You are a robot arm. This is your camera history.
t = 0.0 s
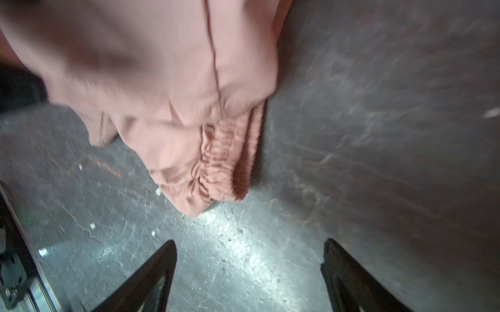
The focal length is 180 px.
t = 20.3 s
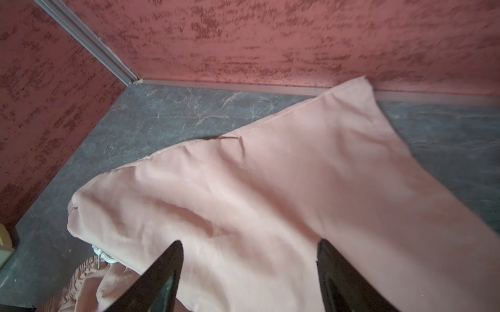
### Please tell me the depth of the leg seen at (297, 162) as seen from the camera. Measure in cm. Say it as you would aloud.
Twenty-five centimetres.

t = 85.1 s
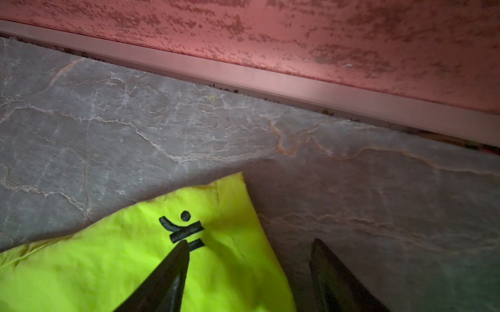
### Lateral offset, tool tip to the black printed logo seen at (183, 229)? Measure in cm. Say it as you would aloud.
Four centimetres to the left.

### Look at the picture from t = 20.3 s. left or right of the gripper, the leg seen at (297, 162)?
Right.

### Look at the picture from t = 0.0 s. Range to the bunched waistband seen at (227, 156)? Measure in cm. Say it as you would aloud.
Fifteen centimetres.

